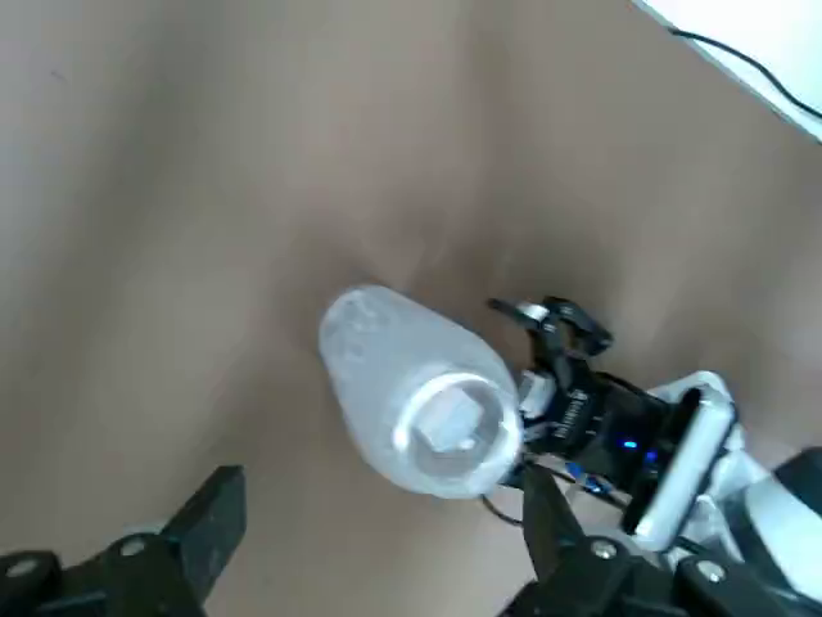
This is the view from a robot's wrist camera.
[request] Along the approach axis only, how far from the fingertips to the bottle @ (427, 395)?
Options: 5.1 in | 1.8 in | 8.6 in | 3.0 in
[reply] 3.0 in
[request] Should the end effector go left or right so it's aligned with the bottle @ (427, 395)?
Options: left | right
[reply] right
